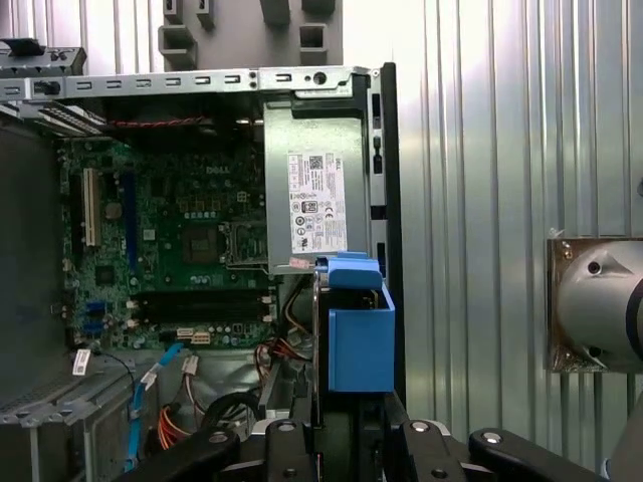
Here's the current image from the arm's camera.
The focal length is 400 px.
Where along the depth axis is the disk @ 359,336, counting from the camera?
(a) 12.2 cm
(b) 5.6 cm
(a)
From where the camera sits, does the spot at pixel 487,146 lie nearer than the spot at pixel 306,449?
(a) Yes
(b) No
(b)
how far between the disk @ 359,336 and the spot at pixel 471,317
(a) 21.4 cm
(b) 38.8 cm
(b)
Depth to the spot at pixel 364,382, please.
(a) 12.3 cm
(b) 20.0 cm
(a)
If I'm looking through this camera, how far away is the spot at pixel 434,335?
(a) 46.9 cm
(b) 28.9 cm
(a)
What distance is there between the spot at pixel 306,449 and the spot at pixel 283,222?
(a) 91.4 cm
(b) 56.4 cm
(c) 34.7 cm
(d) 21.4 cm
(d)
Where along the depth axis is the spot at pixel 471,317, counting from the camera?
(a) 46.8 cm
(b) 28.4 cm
(a)
